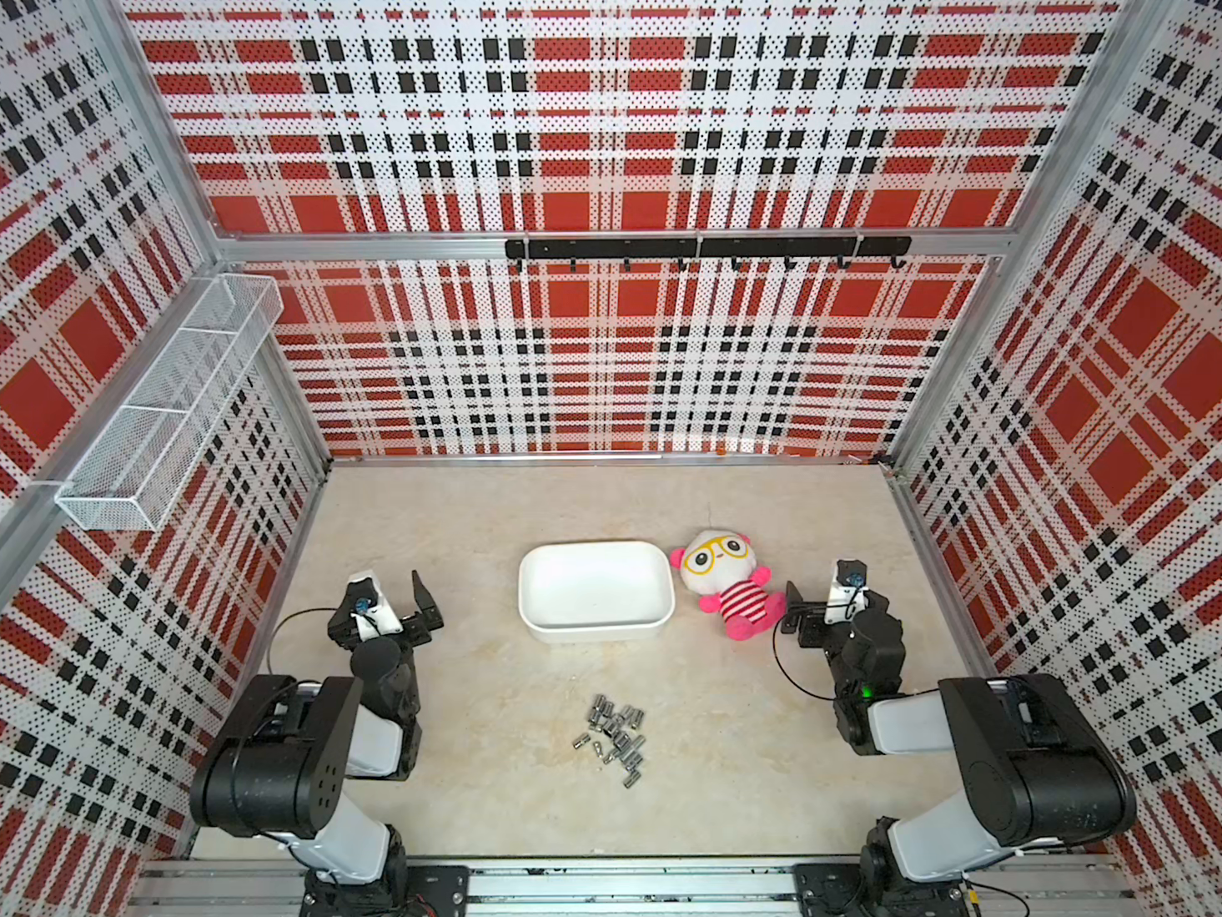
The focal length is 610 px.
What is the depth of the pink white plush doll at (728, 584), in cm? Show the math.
Edges: (699, 604), (758, 565)
Actual size ≈ 11.5 cm
Size in pixels = sqrt((758 - 699)^2 + (604 - 565)^2) = 71 px
Distance from the camera = focal length * actual size / size in pixels = 610 * 11.5 / 71 = 98.8 cm
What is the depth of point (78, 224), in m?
0.685
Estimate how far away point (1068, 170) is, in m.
0.823
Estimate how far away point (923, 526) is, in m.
1.185
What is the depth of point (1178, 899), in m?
0.696
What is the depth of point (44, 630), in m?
0.639
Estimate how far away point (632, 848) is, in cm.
79.1
